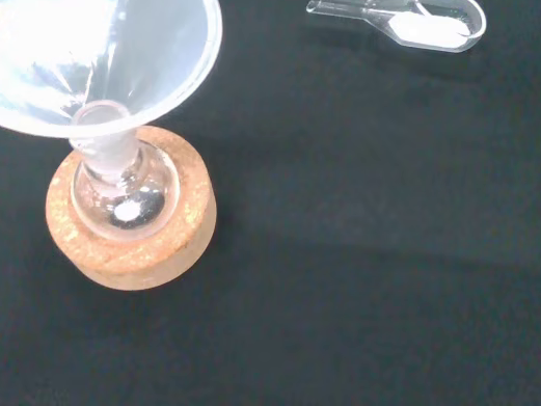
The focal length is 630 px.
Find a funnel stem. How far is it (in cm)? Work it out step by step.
Pixel: (322, 5)
Opposite edges: (309, 2), (363, 9)
Apparent size = √((363 - 309)² + (9 - 2)²) = 54 px
Actual size ≈ 3.4 cm
Distance = focal length · actual size / apparent size = 630 · 3.4 / 54 = 39.7 cm
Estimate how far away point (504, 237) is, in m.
0.325
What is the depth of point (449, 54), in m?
0.382
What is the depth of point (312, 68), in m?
0.377
